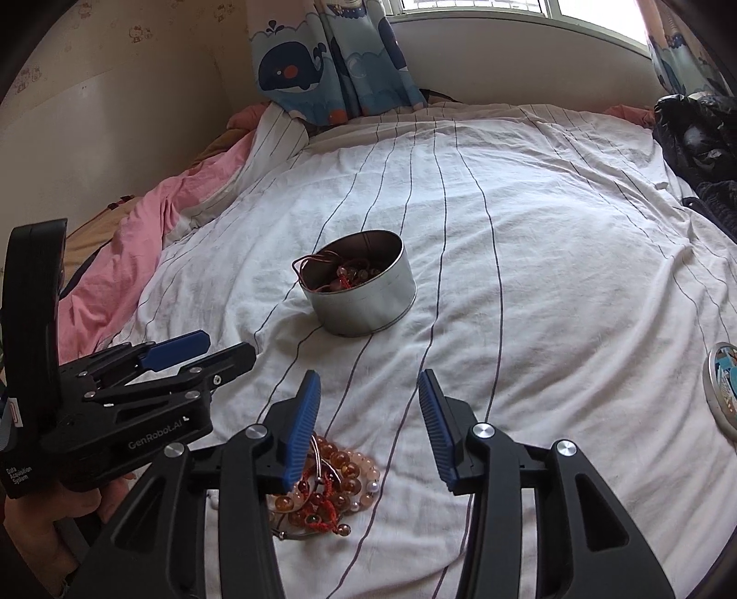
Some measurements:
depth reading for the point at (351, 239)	28.2 cm
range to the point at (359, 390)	19.7 cm
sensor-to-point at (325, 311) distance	23.0 cm
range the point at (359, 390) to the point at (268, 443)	12.7 cm
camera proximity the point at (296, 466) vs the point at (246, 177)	the point at (296, 466)
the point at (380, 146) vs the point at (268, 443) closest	the point at (268, 443)
